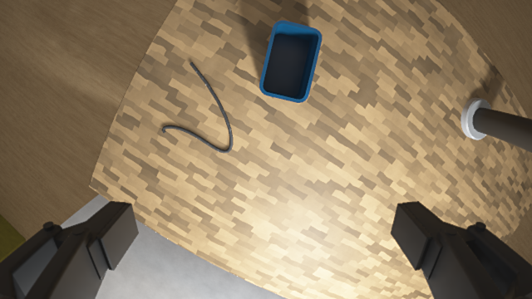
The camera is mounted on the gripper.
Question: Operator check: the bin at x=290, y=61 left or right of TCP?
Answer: Right.

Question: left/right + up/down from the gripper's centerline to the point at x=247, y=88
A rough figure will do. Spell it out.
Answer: Twenty-nine millimetres to the left and twenty-two millimetres up.

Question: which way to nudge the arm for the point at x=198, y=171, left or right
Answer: Left.

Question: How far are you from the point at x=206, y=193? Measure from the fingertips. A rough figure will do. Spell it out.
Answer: Four hundred fifteen millimetres.

